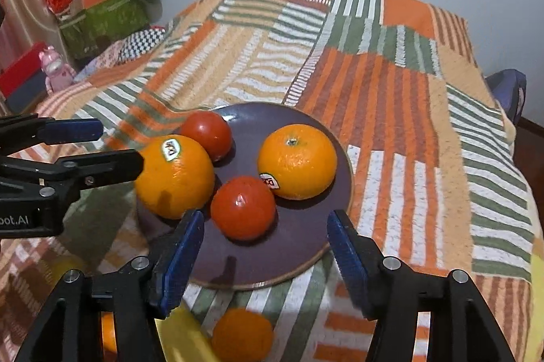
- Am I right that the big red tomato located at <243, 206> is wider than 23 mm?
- Yes.
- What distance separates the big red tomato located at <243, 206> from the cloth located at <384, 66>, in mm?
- 291 mm.
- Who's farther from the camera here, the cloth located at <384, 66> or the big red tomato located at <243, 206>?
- The cloth.
